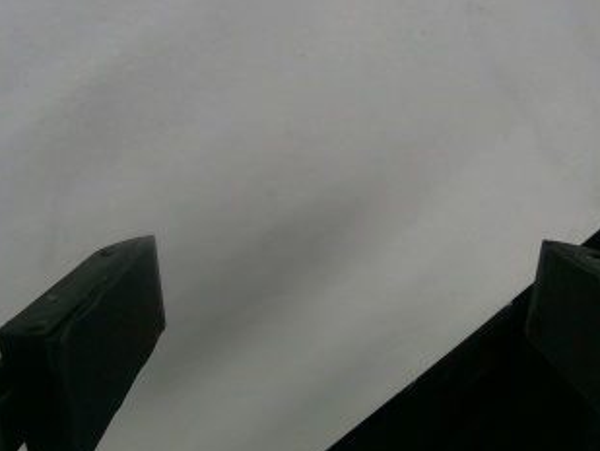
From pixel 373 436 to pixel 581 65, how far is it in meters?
0.158

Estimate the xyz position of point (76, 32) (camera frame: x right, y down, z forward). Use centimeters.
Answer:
(-6.3, -5.4, 11.8)

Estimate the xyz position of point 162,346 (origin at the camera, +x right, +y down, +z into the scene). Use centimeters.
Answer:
(-4.5, 4.0, 13.9)

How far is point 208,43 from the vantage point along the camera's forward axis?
4.95 inches

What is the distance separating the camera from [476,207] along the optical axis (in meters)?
0.153

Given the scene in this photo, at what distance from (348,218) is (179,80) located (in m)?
0.069

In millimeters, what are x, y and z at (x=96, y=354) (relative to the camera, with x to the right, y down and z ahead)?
(-33, 21, 69)

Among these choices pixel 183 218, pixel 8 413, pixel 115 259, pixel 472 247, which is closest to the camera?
pixel 8 413

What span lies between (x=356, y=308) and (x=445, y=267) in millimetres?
36

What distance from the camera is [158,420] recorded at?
143 mm

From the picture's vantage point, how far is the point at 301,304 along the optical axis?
0.478ft

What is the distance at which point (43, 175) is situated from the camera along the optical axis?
0.403ft

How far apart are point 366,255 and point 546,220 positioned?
0.240 ft

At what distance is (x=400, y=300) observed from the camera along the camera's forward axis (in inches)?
6.02

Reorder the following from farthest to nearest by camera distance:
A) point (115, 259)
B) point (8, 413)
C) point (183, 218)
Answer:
point (183, 218) > point (115, 259) > point (8, 413)

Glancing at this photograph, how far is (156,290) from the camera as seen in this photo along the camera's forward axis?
0.098m

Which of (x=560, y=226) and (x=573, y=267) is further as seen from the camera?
(x=560, y=226)

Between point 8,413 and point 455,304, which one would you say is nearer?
point 8,413

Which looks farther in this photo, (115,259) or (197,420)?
(197,420)

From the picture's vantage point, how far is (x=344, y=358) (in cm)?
15.2

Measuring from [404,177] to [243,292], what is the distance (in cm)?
6.7

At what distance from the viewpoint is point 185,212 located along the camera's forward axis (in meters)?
0.133
